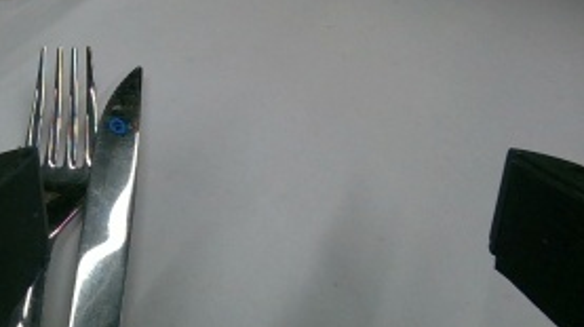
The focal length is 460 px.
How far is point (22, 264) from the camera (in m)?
0.076
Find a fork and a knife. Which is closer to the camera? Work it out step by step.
Fork: at (62, 197), depth ≈ 14.2 cm
Knife: at (95, 309), depth ≈ 12.0 cm
Compare the depths: 12.0 < 14.2
Answer: knife
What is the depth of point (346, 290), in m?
0.137
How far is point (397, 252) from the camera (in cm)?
14.7
